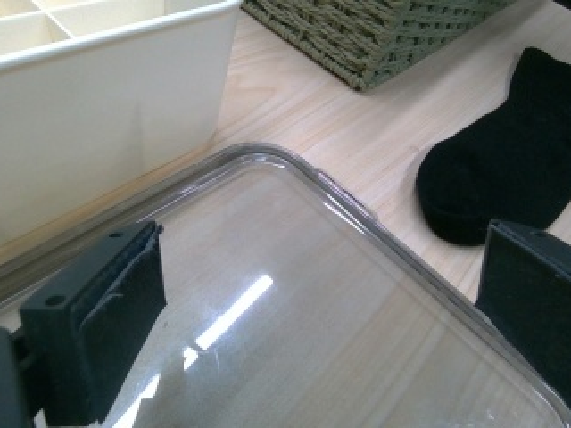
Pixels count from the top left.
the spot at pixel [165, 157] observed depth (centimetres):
18
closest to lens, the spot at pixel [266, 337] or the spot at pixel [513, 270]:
spot at pixel [513, 270]
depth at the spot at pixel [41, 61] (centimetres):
10
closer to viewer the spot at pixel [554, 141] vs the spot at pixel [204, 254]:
spot at pixel [204, 254]
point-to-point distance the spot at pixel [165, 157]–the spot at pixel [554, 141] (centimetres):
26
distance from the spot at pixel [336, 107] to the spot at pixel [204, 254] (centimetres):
13
